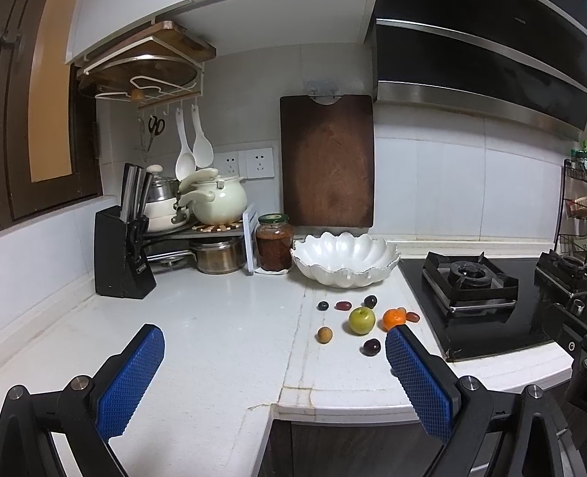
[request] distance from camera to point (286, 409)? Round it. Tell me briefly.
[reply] 31 cm or so.
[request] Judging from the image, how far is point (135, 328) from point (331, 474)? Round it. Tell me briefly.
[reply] ~50 cm
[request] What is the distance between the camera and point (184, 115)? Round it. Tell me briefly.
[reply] About 69 cm from the camera.
